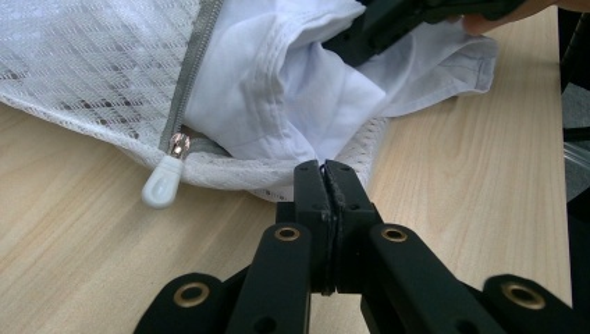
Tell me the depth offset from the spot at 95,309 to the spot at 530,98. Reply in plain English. The depth of the spot at 530,98 exceeds that of the spot at 95,309 by 11.1 cm.
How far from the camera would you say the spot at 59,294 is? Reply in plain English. Measured from the camera, the spot at 59,294 is 10.8 cm away.
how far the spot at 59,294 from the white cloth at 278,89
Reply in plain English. From the spot at 59,294 to the white cloth at 278,89 it is 10.7 cm.
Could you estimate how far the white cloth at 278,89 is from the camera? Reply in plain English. Seen from the camera, the white cloth at 278,89 lies at a depth of 9.8 cm.
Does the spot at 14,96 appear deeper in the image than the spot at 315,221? yes
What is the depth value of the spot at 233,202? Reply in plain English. The camera is separated from the spot at 233,202 by 13.7 cm.
